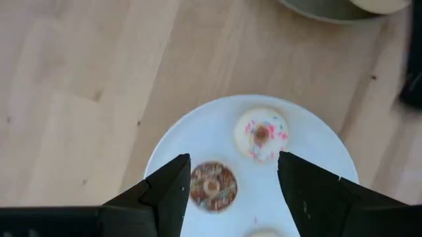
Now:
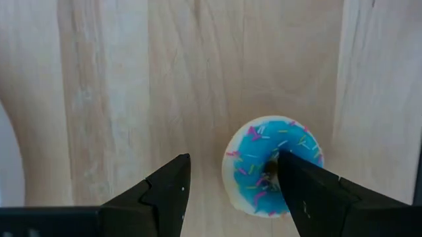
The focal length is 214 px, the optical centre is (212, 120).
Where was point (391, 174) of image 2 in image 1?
out of view
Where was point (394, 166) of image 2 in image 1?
out of view
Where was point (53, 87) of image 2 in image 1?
hidden
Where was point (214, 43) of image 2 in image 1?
out of view
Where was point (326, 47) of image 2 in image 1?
out of view
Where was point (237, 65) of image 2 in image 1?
out of view
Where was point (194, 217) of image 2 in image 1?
out of view
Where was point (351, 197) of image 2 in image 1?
on the gripper
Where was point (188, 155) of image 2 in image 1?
on the gripper
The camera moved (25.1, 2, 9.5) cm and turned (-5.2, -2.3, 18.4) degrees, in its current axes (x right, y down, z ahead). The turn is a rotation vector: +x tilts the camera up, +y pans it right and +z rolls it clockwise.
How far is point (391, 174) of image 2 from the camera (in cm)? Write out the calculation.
Same point in image 1: out of view, so can't triangulate
Depth by eye ≈ 12.3 cm
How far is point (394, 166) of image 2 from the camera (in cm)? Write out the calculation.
Same point in image 1: out of view, so can't triangulate
Depth by eye ≈ 12.2 cm
